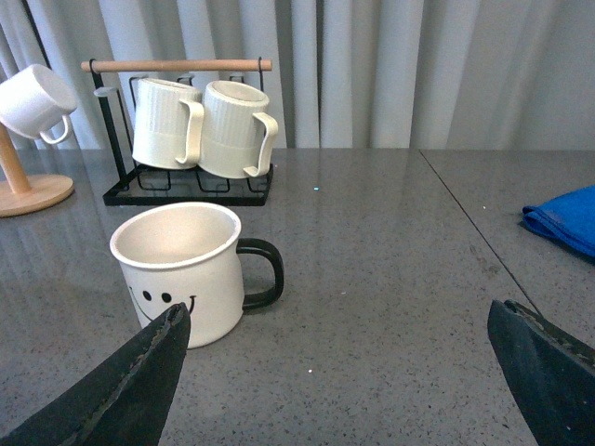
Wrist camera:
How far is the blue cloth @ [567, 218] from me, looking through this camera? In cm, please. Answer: around 42.1 cm
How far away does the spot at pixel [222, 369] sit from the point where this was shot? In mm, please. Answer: around 278 mm
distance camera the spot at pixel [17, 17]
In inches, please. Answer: around 24.4 in
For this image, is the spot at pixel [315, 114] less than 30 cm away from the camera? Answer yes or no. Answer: no
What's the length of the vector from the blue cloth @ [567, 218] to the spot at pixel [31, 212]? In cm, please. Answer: around 68.1 cm
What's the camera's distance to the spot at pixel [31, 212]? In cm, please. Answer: around 50.4 cm
